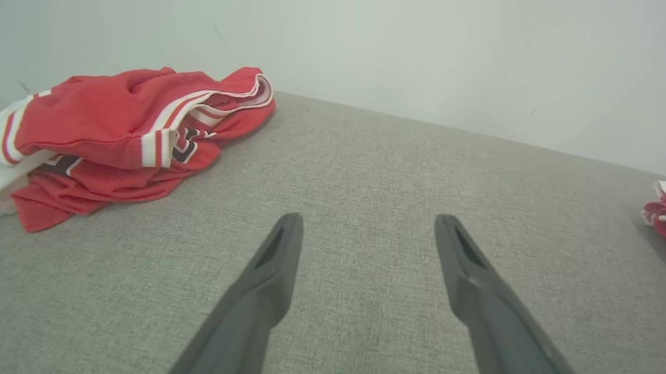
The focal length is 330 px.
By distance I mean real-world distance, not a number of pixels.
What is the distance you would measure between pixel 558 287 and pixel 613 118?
0.53 meters

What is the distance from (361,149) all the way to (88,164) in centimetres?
21.6

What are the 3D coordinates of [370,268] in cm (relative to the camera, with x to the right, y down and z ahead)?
(2.4, 5.2, 20.4)

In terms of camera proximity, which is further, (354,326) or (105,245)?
(105,245)

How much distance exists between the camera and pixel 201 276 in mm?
193

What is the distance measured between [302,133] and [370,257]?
17.6 centimetres

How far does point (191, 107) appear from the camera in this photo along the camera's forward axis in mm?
260

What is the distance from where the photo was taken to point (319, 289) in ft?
0.62

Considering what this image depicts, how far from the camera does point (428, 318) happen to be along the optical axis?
0.18m

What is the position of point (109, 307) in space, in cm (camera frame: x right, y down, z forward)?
(-12.0, 6.5, 17.5)

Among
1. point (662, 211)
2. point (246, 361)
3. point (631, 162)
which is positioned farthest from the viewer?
point (631, 162)

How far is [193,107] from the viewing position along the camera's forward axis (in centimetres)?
26.2

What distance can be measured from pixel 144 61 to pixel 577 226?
0.75 metres

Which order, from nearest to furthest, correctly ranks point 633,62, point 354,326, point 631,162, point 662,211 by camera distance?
point 354,326 → point 662,211 → point 633,62 → point 631,162

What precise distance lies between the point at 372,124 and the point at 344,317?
0.26 metres

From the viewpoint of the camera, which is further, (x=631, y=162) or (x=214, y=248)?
(x=631, y=162)

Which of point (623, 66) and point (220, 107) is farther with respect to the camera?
point (623, 66)

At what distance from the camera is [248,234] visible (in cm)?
21.9

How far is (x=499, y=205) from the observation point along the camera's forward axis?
0.888 ft

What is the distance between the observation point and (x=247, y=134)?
0.33 meters

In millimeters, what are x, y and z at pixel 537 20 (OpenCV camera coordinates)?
(324, -266, 506)

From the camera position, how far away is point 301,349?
163 millimetres

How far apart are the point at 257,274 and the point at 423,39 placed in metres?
0.57
